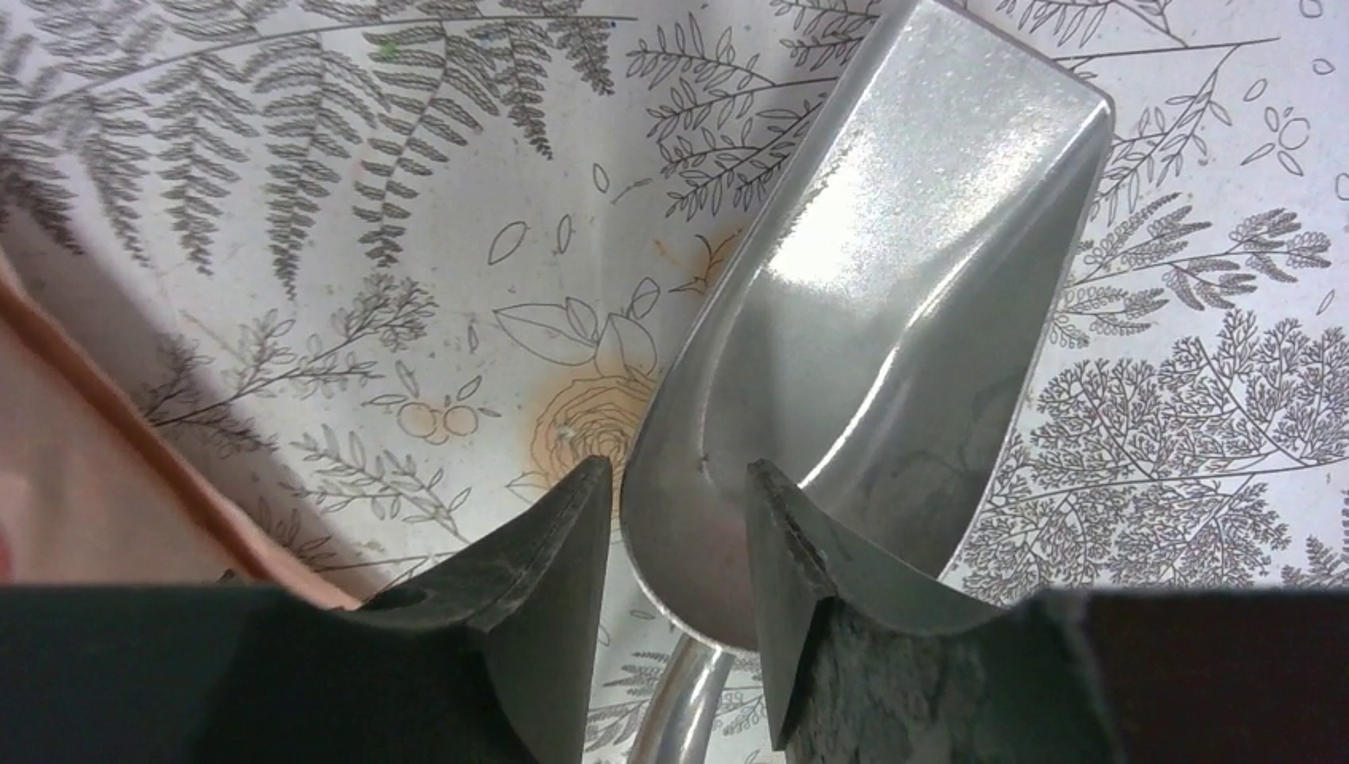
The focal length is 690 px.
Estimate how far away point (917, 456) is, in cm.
16.3
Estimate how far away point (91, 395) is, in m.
0.137
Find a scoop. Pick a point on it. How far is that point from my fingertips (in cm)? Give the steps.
Where the fingertips would meet: pixel (677, 474), depth ~ 14.9 cm
Scoop: pixel (850, 370), depth ~ 16.3 cm
Forward = object depth - fingertip depth = 16.3 - 14.9 = 1.4 cm
Right of the fingertips ~ 4.1 cm
Down from the fingertips ~ -2.3 cm
Distance = sqrt(forward**2 + right**2 + down**2) = sqrt(1.4**2 + 4.1**2 + (-2.3)**2) = 4.9 cm
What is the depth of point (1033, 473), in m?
0.200
